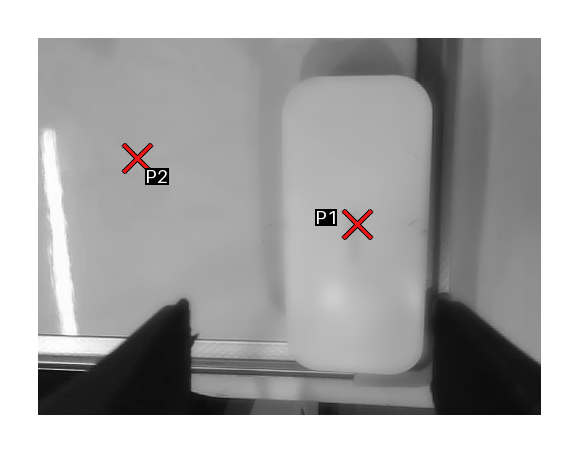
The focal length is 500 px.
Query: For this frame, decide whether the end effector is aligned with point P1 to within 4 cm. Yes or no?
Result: yes
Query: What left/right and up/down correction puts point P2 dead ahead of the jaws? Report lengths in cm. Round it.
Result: 8 left, 0 up
